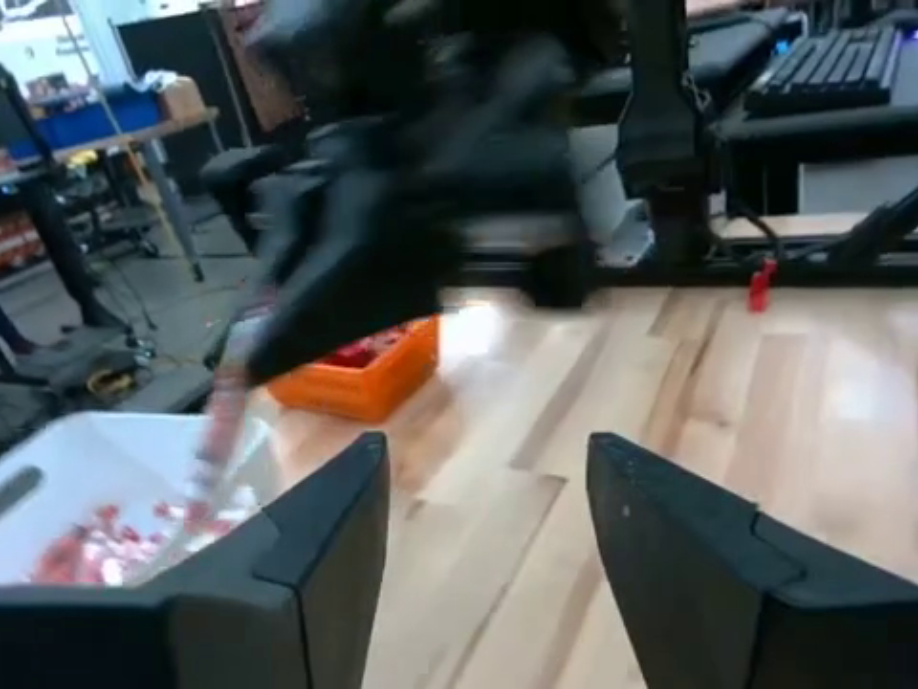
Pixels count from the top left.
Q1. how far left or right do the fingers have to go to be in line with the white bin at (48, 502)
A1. left by 28.0 centimetres

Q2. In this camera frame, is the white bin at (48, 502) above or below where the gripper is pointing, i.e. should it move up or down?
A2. down

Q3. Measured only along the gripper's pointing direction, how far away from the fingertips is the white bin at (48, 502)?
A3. approx. 26.9 centimetres

